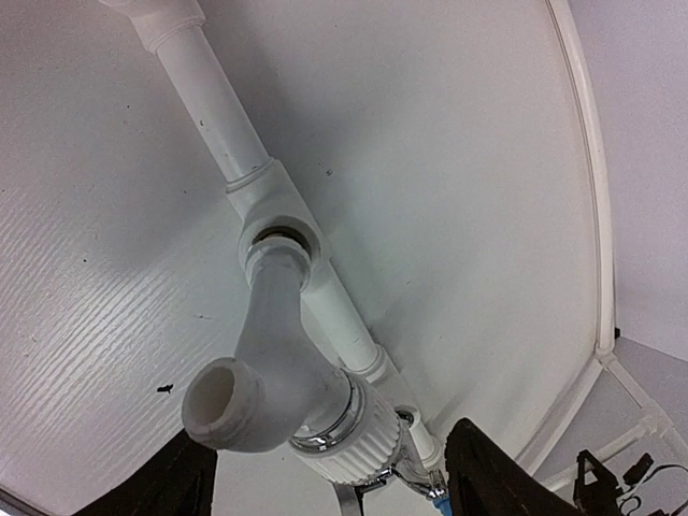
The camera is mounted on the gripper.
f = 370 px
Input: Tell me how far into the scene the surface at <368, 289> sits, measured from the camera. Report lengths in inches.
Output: I'd say 10.3 inches.
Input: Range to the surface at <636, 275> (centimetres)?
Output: The surface at <636, 275> sits about 54.9 centimetres away.
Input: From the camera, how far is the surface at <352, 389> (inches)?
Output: I'd say 4.1 inches.
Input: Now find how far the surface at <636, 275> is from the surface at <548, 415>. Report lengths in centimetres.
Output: ~32.4 centimetres
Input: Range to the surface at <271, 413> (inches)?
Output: Its depth is about 3.0 inches.
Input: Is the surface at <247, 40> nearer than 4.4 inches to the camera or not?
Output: no
